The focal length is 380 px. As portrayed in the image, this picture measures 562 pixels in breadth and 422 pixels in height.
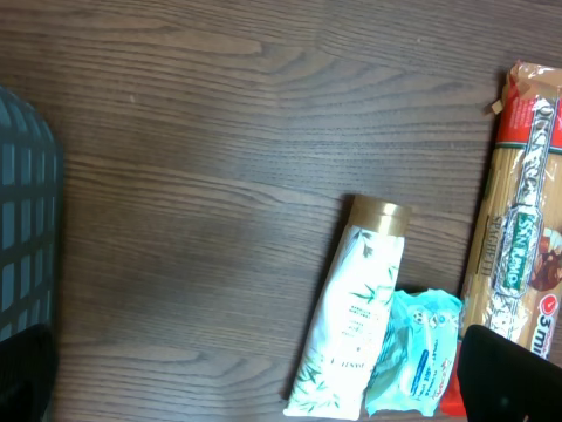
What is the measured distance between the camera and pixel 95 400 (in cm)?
33.5

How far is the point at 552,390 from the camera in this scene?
0.210 feet

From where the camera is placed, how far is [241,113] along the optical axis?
1.092ft

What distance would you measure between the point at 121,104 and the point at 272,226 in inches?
6.66

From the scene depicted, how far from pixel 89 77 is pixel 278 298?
255 mm

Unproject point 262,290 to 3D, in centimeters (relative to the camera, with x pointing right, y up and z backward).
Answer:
(-1.7, -7.2, -34.8)

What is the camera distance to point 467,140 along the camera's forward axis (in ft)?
1.19

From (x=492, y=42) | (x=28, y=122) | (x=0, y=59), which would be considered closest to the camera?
(x=28, y=122)

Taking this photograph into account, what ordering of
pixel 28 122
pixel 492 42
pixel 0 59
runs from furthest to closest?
pixel 492 42, pixel 0 59, pixel 28 122

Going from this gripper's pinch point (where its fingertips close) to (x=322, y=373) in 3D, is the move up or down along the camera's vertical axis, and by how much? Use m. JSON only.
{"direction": "down", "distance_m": 0.107}

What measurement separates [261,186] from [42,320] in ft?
0.69

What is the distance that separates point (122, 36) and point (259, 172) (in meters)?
0.17

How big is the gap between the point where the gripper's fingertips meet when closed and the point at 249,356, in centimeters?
27.7

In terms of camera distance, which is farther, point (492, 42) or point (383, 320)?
point (492, 42)

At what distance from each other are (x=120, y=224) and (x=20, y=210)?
9.9cm

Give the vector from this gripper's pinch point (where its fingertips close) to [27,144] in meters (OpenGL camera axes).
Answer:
(-0.157, 0.077, -0.140)

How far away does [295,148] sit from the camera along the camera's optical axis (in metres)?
0.34

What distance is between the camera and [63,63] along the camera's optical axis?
309 mm

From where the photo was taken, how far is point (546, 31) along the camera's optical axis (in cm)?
36.5

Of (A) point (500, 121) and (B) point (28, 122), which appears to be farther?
(A) point (500, 121)

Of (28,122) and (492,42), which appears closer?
(28,122)

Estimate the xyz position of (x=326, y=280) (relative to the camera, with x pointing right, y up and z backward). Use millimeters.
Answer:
(41, -64, -354)

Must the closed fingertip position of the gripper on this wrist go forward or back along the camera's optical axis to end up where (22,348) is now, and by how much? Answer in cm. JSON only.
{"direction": "back", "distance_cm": 1.8}

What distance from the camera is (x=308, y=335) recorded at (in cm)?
34.3

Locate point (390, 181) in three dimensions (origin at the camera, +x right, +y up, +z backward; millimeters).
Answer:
(99, 27, -356)

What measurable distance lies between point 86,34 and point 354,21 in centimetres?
23.2

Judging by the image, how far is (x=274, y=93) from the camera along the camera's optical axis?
33.5 cm
